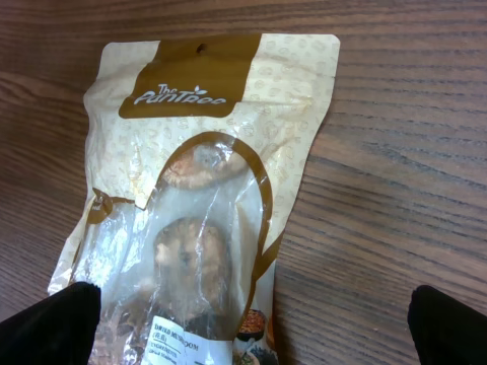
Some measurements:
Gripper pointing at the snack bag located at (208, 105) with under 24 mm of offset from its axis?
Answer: No
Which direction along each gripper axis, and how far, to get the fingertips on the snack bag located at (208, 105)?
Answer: 25 mm to the left; 35 mm up; 102 mm forward
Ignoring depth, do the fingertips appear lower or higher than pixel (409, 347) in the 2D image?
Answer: Higher
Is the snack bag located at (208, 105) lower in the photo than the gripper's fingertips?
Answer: No
